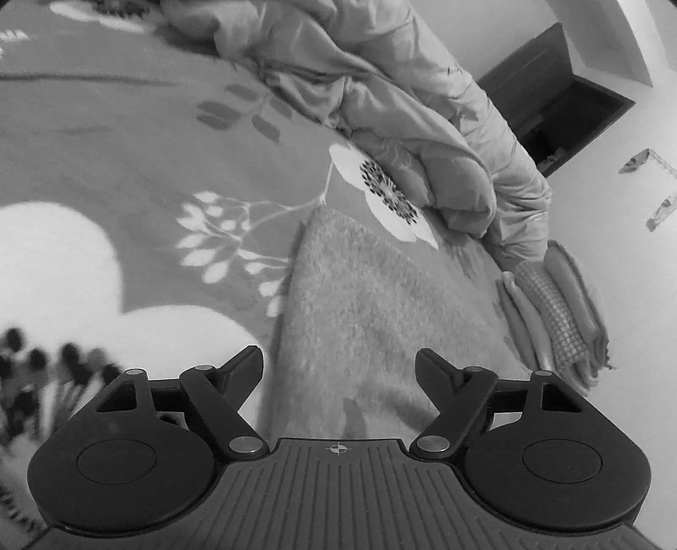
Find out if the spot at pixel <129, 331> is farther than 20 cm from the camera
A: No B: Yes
A
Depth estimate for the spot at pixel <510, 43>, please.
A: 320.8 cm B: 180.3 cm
B
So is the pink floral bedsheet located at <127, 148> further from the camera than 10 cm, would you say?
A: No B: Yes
B
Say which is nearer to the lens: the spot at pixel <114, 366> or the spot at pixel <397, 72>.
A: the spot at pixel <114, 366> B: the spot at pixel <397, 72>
A
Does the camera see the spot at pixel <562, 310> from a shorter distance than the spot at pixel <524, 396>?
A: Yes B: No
B
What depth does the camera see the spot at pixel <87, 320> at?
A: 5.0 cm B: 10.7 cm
B
